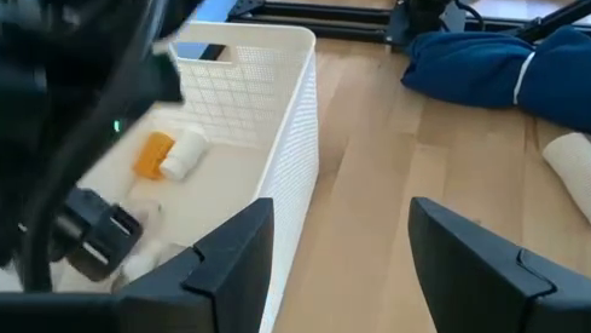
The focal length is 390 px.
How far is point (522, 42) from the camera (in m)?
0.533
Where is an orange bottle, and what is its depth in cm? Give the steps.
Location: (155, 154)
Edge pixels: (145, 178), (161, 132)
Apparent size = sqrt((161 - 145)^2 + (178 - 132)^2) = 49 px
Physical size ≈ 7.1 cm
Distance = focal length * physical size / apparent size = 390 * 7.1 / 49 = 56.5 cm
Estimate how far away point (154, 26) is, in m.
0.213
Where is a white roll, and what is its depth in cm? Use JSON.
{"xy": [185, 153], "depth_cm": 56.2}
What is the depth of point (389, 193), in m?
0.513
